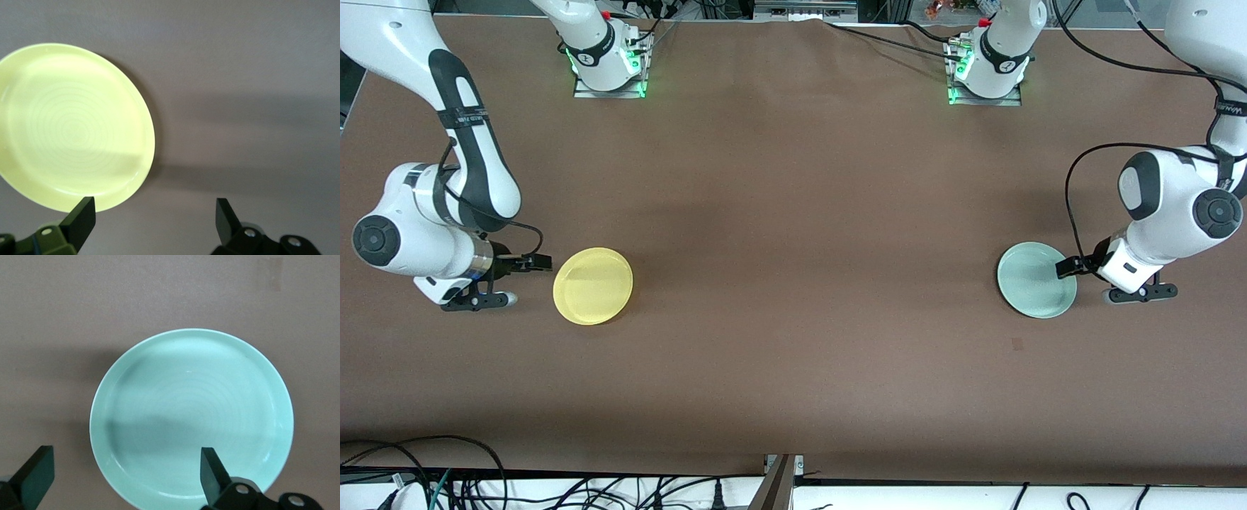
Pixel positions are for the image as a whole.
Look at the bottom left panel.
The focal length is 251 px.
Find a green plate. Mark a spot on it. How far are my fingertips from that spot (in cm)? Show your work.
Where the fingertips would meet: at (127, 452), depth ≈ 16.4 cm
Green plate: at (189, 417), depth ≈ 23.7 cm
Ahead = object depth - fingertip depth = 23.7 - 16.4 = 7.3 cm
Right of the fingertips ≈ 5.4 cm
Down from the fingertips ≈ -0.6 cm
Total distance = sqrt(ahead^2 + right^2 + down^2) = sqrt(7.3^2 + 5.4^2 + (-0.6)^2) = 9.1 cm
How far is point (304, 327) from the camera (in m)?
0.226
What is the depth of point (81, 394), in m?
0.240
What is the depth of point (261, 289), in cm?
22.2
